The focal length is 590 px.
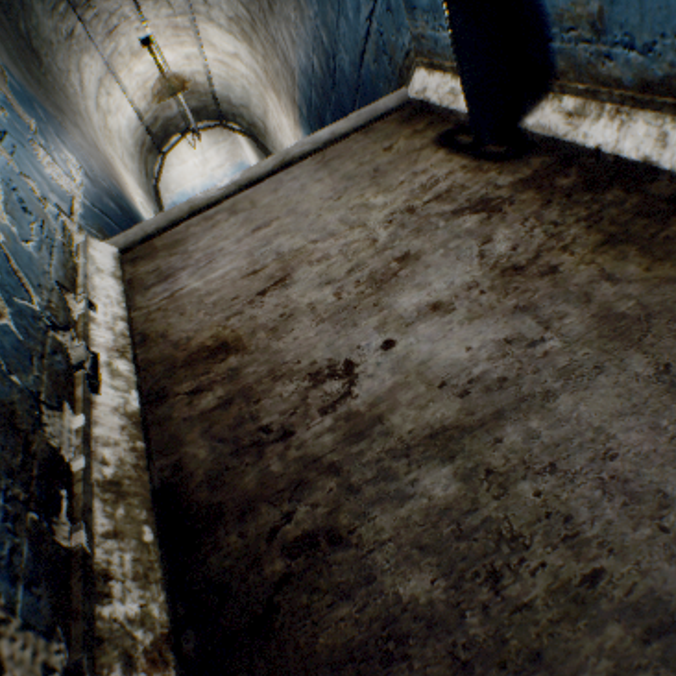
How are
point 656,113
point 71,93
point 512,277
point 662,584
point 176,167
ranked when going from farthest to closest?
point 176,167
point 71,93
point 656,113
point 512,277
point 662,584

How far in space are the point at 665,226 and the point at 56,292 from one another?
1.69 m

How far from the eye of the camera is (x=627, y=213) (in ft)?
4.98

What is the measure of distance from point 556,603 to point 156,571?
28.4 inches

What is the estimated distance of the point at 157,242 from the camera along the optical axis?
2650 millimetres

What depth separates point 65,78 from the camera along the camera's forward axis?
4789 millimetres

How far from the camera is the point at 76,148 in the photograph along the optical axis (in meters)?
3.92

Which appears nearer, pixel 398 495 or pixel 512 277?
pixel 398 495

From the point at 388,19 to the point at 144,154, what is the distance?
495 cm

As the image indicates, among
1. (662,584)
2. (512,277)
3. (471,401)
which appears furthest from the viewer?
(512,277)

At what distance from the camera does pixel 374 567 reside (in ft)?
3.27

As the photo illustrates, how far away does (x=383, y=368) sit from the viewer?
4.60 feet

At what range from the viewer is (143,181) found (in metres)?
7.11

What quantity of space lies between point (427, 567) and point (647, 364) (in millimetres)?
576

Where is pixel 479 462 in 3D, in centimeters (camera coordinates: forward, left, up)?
(109, -26, -24)

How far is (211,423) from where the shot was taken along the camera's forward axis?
149 centimetres

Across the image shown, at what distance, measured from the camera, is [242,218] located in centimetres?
250

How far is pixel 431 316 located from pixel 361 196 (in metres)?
0.89

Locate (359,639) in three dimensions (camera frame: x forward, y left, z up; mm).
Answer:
(909, -34, -476)

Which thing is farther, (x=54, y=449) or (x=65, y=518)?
(x=54, y=449)

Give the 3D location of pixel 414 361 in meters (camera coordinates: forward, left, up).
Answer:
(1.38, -0.18, -0.06)

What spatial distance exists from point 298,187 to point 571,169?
115 centimetres

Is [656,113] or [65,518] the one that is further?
[656,113]
